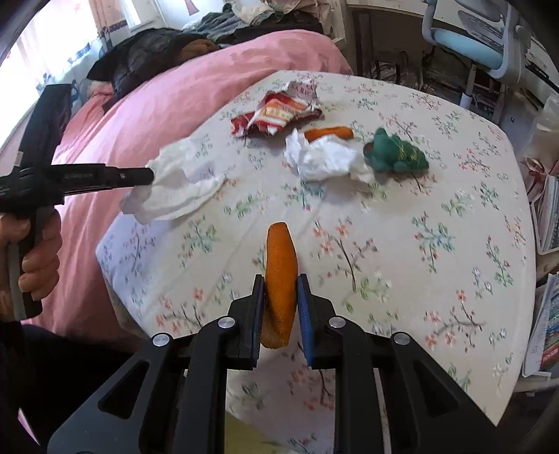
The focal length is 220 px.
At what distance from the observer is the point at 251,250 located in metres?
0.176

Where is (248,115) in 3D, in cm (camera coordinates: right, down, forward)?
(-4.1, -15.4, 26.6)

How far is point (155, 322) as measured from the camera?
0.152 metres

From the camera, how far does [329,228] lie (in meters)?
0.173

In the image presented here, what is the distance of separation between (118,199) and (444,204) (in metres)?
0.404

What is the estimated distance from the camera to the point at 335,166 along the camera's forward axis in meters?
0.154

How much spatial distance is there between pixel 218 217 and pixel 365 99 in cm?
27.6

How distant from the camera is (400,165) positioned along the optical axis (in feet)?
0.558

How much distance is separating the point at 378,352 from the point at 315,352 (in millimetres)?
24

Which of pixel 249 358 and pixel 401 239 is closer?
pixel 249 358

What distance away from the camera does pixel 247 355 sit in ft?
0.210

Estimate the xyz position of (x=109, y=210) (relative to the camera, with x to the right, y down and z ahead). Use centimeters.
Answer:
(-24.8, -2.4, 24.4)

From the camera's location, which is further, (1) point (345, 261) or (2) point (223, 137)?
(2) point (223, 137)

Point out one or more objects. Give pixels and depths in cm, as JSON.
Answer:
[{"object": "counter", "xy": [437, 279], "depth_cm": 12.8}]

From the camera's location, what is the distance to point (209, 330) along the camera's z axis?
0.071 m

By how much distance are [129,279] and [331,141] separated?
0.238 metres

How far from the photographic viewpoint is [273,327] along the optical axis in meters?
0.103

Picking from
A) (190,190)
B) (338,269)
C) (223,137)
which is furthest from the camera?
(223,137)
